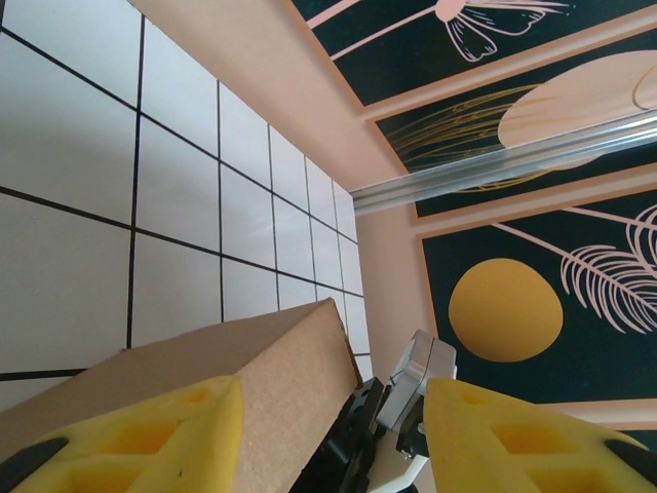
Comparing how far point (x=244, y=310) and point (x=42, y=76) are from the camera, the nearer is point (x=42, y=76).
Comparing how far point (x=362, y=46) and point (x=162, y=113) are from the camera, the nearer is point (x=162, y=113).
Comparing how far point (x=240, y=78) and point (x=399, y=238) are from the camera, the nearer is point (x=240, y=78).
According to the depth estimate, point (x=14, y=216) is 226 millimetres from the camera.
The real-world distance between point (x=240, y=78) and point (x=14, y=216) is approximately 299 millimetres.
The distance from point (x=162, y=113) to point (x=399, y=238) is 537 millimetres.
